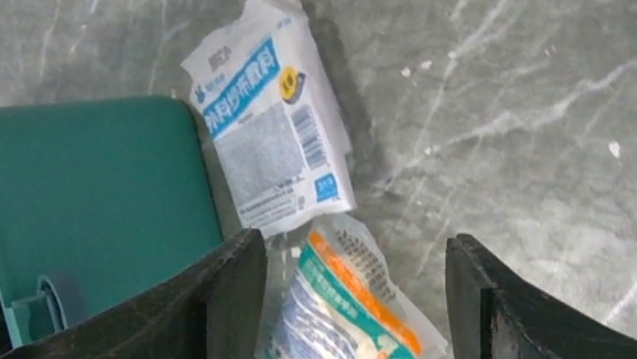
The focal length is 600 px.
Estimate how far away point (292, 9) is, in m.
0.275
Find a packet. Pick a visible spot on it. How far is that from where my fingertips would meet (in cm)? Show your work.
Where the fingertips would meet: pixel (365, 236), depth: about 14.9 cm
Packet: pixel (263, 96), depth: about 28.9 cm
Ahead = object depth - fingertip depth = 28.9 - 14.9 = 14.0 cm
Right of the fingertips: about -5.2 cm
Down from the fingertips: about -5.2 cm
Distance = sqrt(ahead^2 + right^2 + down^2) = sqrt(14.0^2 + (-5.2)^2 + (-5.2)^2) = 15.8 cm
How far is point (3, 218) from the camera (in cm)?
26.8
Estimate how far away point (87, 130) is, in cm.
29.8
